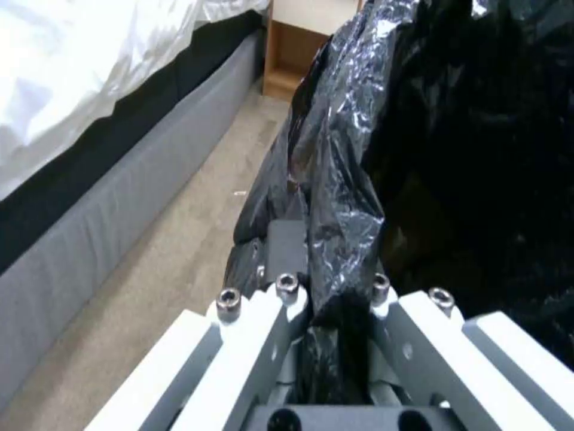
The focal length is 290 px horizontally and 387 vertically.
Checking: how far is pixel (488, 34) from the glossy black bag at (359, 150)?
~11.4 centimeters
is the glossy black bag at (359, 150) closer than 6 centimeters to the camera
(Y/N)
N
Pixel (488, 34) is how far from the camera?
~15.8 centimeters
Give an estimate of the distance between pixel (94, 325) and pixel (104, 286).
~7.5 centimeters
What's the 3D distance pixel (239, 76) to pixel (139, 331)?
~89.8 centimeters
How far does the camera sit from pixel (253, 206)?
~16.0 centimeters
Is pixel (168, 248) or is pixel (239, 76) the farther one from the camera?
pixel (239, 76)
